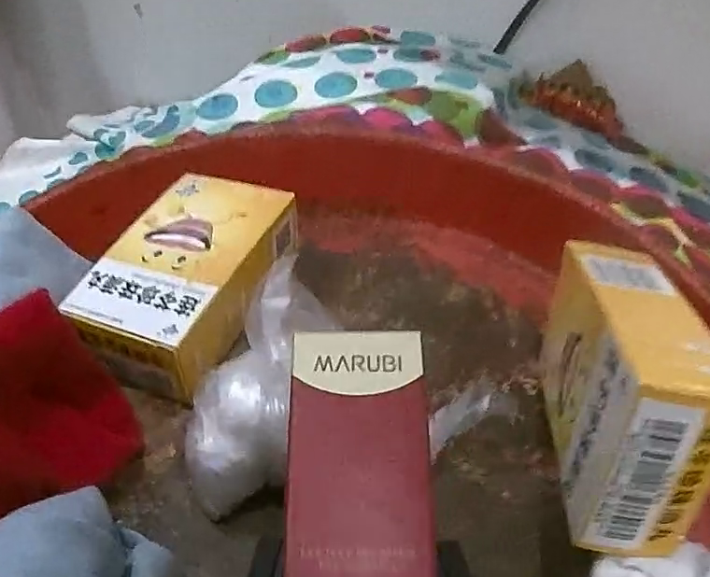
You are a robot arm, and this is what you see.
Q1. Say which is nearer to the lens: the point at (376, 235) or the point at (189, 564).
A1. The point at (189, 564)

Q2. The point at (584, 169) vs the point at (271, 500), which is nearer the lens?
A2. The point at (271, 500)

Q3. Camera distance of the point at (489, 166), in inches?
A3. 9.0 inches

Q4. Please estimate how far the point at (189, 564) lies from the point at (584, 169). Answer in inches.
A4. 11.0 inches

